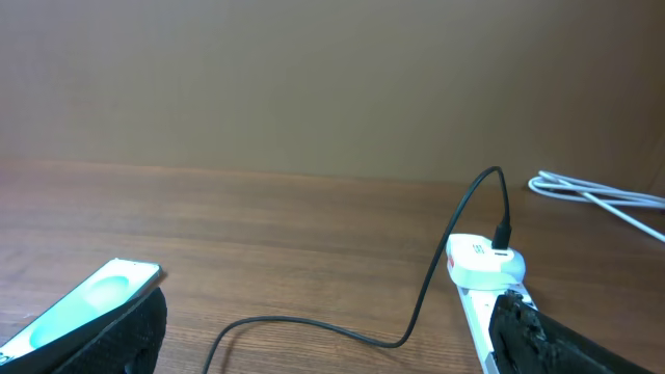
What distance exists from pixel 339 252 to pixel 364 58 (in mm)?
318

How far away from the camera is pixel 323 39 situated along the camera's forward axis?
53.8cm

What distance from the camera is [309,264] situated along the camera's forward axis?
40.4 centimetres

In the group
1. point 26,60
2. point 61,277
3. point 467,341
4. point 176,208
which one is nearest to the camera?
point 467,341

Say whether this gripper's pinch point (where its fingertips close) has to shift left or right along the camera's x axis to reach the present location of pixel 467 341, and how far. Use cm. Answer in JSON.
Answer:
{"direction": "right", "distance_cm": 12.7}

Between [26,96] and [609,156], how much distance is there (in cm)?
106.4

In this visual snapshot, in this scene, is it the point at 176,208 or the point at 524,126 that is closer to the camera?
the point at 176,208

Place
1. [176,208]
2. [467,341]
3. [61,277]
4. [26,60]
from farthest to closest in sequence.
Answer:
[26,60], [176,208], [61,277], [467,341]

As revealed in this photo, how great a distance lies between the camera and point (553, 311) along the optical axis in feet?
1.133

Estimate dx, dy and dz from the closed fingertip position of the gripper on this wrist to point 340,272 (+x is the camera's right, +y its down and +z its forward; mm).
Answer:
(13, 66, 299)

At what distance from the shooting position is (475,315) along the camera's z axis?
31.2 centimetres

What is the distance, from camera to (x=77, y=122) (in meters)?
0.641

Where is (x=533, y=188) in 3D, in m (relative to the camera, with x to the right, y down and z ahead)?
(0.368, 0.005, 0.603)

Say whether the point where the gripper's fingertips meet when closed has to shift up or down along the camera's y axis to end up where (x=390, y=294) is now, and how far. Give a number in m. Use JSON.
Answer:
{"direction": "down", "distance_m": 0.082}

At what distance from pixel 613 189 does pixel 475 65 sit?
1.051 feet

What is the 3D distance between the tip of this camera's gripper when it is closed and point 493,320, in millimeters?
47

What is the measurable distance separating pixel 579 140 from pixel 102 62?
2.757 ft

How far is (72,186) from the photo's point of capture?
581 millimetres

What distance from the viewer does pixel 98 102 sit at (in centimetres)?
61.9

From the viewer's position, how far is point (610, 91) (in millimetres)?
536

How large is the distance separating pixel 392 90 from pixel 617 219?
0.405 m

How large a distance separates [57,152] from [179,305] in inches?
21.78

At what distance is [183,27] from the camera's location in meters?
0.548

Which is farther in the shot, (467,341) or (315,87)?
(315,87)

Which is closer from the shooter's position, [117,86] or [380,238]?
[380,238]

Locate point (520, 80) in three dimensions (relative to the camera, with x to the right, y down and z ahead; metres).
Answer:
(0.308, -0.170, 0.539)

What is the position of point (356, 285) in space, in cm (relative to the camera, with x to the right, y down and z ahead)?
(3.1, 11.0, 37.4)
